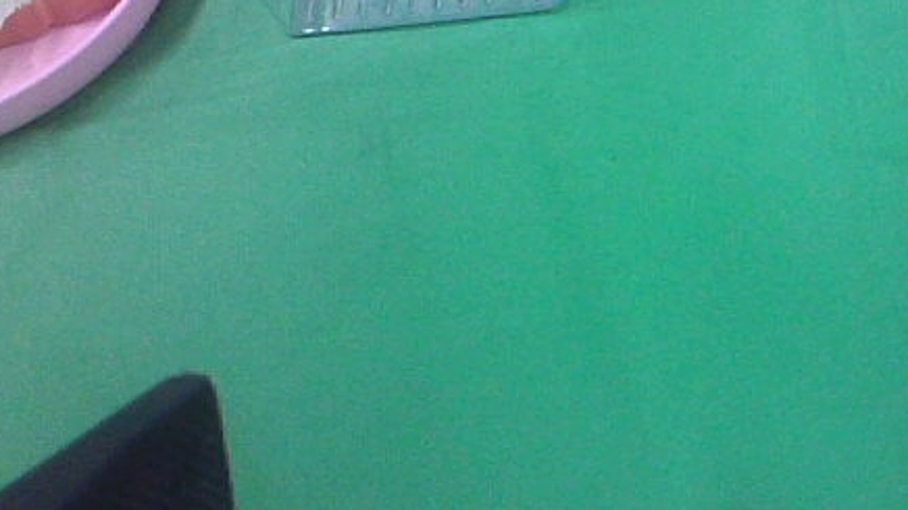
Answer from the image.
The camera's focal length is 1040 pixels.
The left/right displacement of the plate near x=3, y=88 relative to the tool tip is 24 centimetres left.
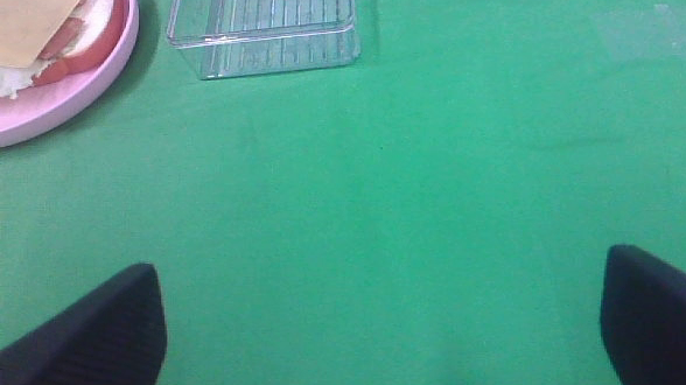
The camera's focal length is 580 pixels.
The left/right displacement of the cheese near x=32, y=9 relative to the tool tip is 25 centimetres left.
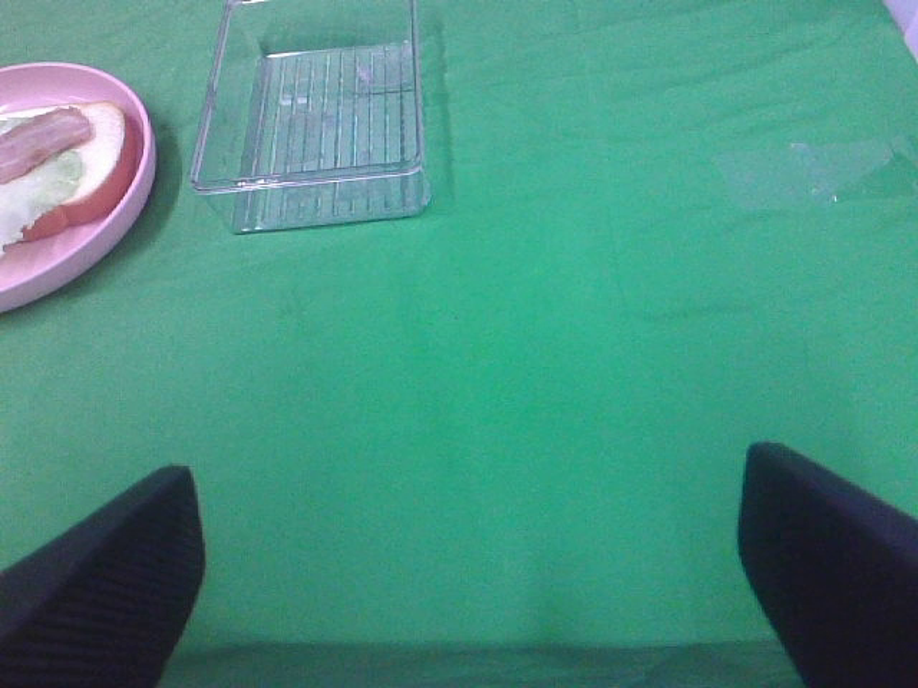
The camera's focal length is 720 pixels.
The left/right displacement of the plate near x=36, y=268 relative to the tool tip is 24 centimetres left.
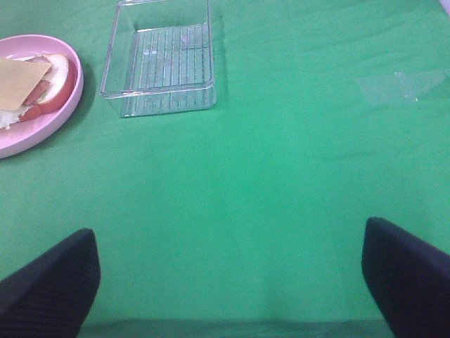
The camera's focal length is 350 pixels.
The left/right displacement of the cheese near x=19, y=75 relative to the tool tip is 25 centimetres left.
